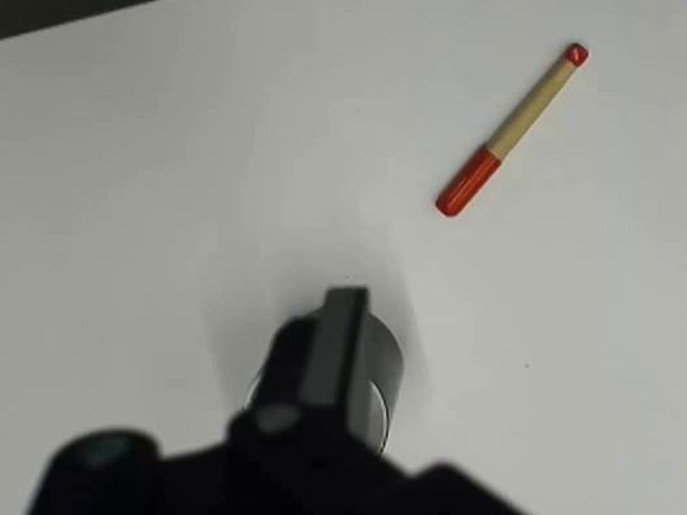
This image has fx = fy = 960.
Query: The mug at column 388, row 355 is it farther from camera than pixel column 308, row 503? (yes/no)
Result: Yes.
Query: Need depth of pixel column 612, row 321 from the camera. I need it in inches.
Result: It's 24 in away.
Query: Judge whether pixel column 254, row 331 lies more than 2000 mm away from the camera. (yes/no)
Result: No.
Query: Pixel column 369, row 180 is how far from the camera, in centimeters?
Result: Approximately 62 cm.
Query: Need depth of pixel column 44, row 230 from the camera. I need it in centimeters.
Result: It's roughly 67 cm from the lens.
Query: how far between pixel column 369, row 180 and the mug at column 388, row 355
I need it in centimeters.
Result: Just about 11 cm.
